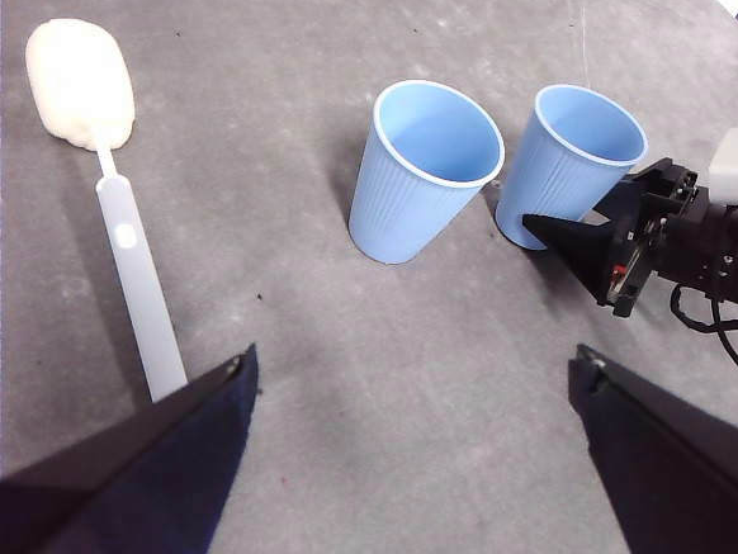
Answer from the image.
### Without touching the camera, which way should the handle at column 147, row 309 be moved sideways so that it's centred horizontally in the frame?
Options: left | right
right

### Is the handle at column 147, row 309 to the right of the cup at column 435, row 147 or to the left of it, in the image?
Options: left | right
left

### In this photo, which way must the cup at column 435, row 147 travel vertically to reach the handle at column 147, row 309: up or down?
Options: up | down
down

